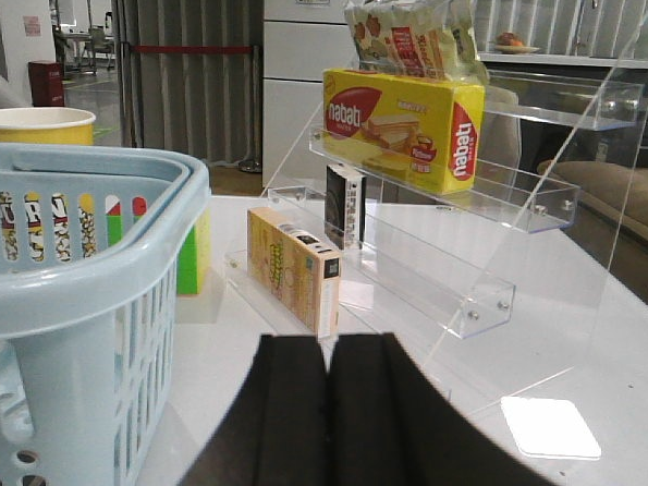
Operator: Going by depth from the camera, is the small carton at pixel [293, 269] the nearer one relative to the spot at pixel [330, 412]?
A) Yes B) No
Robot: B)
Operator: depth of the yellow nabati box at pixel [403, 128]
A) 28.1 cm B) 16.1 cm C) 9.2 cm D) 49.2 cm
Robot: D)
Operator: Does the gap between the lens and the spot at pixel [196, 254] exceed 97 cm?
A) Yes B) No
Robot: B)
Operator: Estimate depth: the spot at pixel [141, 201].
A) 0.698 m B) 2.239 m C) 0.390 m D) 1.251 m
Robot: C)
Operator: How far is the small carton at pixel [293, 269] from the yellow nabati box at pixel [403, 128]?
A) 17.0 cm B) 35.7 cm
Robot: A)
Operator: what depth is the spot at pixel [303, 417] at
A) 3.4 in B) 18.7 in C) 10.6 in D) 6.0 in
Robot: A)
